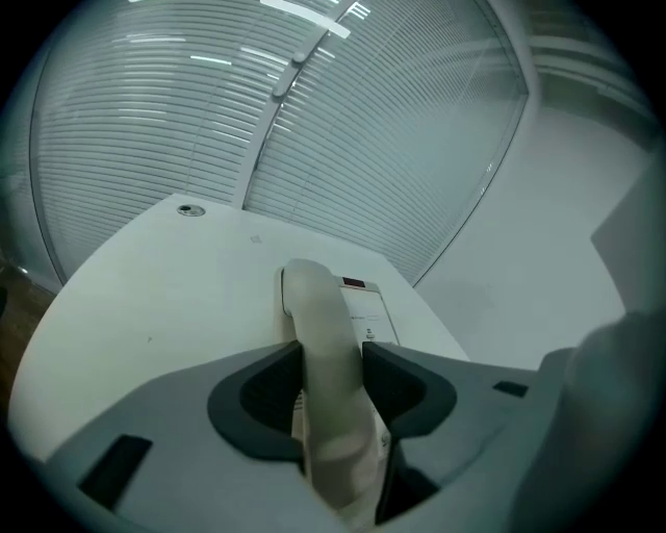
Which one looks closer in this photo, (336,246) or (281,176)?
(281,176)

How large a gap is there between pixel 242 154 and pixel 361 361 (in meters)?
0.512

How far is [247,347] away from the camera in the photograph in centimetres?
15.0

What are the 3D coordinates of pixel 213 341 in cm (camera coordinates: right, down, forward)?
(-13.0, 8.2, 13.3)

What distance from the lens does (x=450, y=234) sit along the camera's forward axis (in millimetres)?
852

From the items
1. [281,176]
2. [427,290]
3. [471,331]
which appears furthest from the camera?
[427,290]

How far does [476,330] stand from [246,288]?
114.4 cm

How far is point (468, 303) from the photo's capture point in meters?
0.758

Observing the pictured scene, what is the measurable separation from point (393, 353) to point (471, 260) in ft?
3.433

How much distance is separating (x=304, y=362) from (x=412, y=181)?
0.697 m

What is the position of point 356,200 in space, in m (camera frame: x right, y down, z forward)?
(0.075, -0.237, 0.542)

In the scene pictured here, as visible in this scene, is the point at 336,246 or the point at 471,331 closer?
the point at 336,246

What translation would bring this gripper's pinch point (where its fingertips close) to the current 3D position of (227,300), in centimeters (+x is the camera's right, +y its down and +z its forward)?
(-15.2, -0.7, 7.2)

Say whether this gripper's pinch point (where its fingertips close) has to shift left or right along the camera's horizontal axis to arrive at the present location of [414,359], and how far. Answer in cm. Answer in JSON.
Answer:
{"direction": "right", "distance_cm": 2.9}

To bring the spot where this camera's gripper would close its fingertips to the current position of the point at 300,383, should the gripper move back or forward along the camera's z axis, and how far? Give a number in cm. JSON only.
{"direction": "back", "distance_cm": 2.3}

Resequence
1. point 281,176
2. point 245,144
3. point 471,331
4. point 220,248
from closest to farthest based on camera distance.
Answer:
1. point 220,248
2. point 245,144
3. point 281,176
4. point 471,331

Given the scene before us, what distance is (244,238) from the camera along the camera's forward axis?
0.310 m

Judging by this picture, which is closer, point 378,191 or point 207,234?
point 207,234

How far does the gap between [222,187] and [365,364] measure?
52.6cm

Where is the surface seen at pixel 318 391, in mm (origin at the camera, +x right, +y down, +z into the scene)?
(-10, 78, 81)

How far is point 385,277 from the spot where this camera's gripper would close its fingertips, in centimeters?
45.5

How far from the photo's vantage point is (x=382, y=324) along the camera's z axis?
208mm

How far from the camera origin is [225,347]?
0.136 m

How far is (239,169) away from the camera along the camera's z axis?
356mm

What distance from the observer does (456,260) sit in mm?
842

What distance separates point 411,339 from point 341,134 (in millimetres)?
582

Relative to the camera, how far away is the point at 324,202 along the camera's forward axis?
513mm
